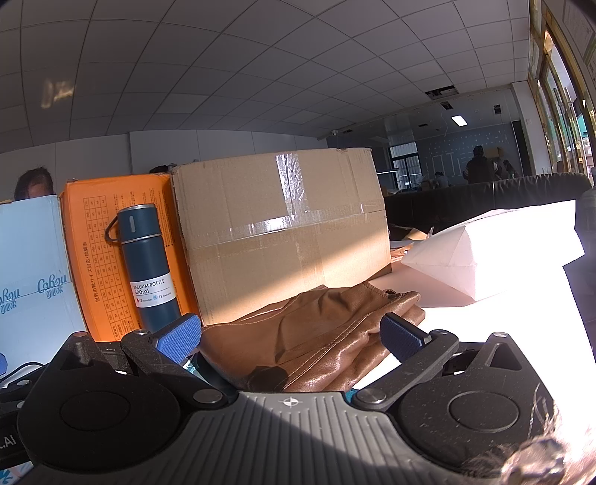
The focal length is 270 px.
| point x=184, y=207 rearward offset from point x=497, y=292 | 0.1 meters |
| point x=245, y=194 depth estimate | 0.5 meters |
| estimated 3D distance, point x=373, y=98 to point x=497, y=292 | 4.7 meters |
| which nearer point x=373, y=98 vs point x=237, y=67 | Point x=237, y=67 |
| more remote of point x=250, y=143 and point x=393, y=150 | Point x=393, y=150 |
